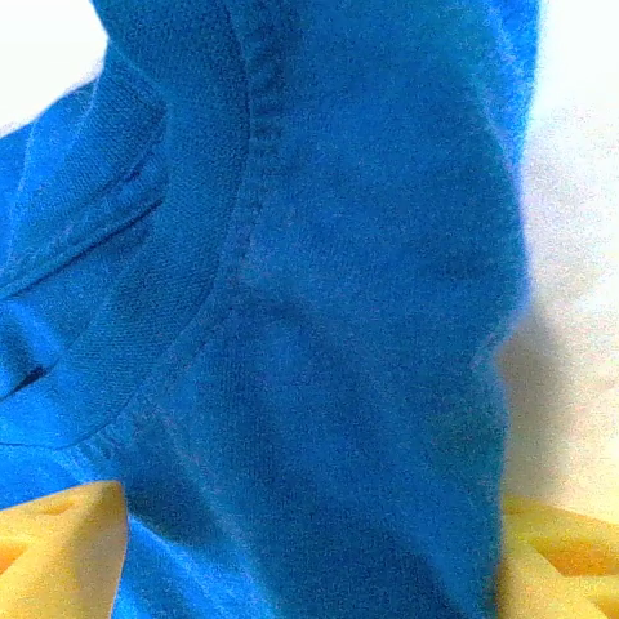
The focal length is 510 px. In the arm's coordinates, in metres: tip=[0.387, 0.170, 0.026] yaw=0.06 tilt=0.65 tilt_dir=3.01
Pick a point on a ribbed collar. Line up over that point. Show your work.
Ribbed collar: pixel (121, 284)
Where the gripper would land: (279, 506)
Gap right in the image ≈ -0.028 m
Gap up in the image ≈ 0.040 m
Image right, in the arm's axes = (cos(yaw), sin(yaw)) = (cos(0.06), sin(0.06)) = (0.998, 0.060)
Image up, in the arm's axes = (-sin(yaw), cos(yaw)) = (-0.060, 0.998)
Move = gap right * image right + gap up * image up = -0.028 * (0.998, 0.060) + 0.040 * (-0.060, 0.998) = (-0.030, 0.038) m
Target = tip + move = (0.387, 0.170) + (-0.030, 0.038) = (0.357, 0.208) m
Distance to move = sqrt((-0.030)^2 + 0.038^2) = 0.048 m
Lined up before the move (within 0.02 m)? 0.048 >= 0.02, so no
